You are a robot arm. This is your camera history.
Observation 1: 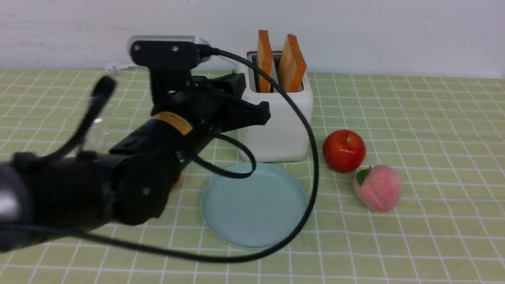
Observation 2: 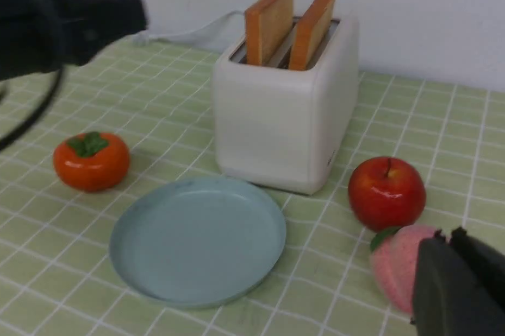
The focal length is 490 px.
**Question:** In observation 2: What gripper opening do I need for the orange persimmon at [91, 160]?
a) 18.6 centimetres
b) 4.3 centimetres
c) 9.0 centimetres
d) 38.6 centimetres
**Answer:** c

